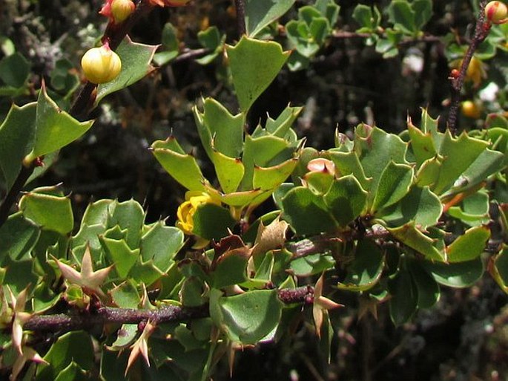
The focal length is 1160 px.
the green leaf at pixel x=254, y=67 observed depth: 22.6cm
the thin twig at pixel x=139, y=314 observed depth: 21.6cm
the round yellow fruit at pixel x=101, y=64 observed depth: 20.9cm
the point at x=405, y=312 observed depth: 23.8cm
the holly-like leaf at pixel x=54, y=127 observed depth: 21.1cm
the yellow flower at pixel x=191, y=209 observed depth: 23.1cm
